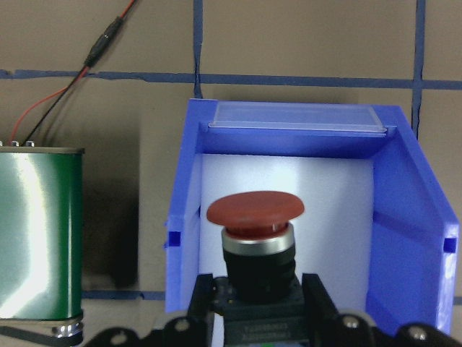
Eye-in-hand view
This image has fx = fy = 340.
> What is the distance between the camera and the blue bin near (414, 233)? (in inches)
10.5 inches
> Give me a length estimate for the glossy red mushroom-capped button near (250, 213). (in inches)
1.5 inches
